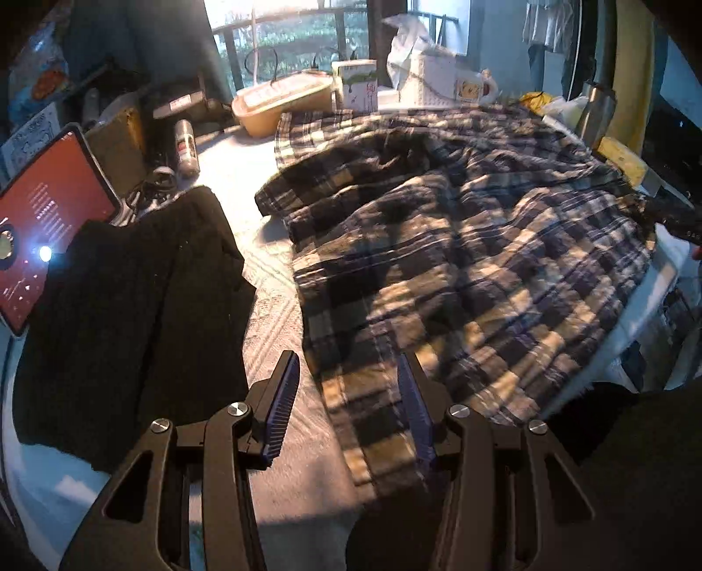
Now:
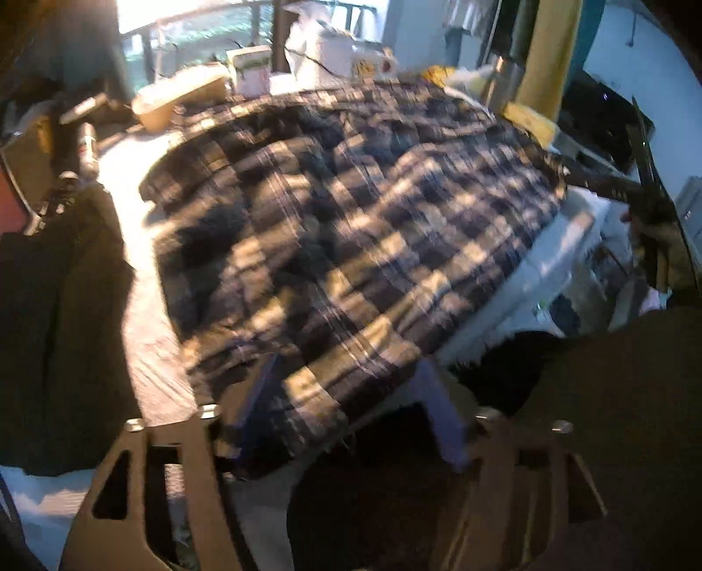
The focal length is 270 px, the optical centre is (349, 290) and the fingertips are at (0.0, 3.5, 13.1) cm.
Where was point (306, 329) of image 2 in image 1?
[450, 377]
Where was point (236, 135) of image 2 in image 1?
[364, 159]
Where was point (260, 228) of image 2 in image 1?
[409, 272]
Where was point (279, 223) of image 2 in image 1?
[427, 269]
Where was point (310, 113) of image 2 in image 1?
[435, 143]
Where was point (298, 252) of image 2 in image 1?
[445, 301]
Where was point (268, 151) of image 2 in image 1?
[409, 188]
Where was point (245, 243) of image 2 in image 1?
[394, 286]
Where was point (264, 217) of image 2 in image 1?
[412, 261]
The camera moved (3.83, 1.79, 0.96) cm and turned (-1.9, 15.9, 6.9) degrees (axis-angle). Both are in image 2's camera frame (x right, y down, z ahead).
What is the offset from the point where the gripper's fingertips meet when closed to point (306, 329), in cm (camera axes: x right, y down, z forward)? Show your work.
In image 1: (450, 377)
Lens distortion: too large to triangulate
Depth ≈ 12.8 cm
Right of the camera = (x - centre x) · depth / focal length = (306 - 349) · 12.8 / 270 = -2.0 cm
Down from the camera = (y - centre y) · depth / focal length = (329 - 290) · 12.8 / 270 = 1.8 cm
From the fingertips = (right, down, depth) - fingertips = (-2.0, 1.8, 12.8) - (0.0, 3.5, 13.1) = (-2.0, -1.7, -0.3) cm
Between the fingers? maybe
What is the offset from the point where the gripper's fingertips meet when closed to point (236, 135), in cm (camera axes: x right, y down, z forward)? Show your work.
In image 1: (364, 159)
Lens distortion: too large to triangulate
Depth ≈ 18.6 cm
Right of the camera ≈ -9.6 cm
Down from the camera ≈ -13.1 cm
From the fingertips = (right, down, depth) - fingertips = (-9.6, -13.1, 18.6) - (0.0, 3.5, 13.1) = (-9.6, -16.6, 5.5) cm
Between the fingers? no
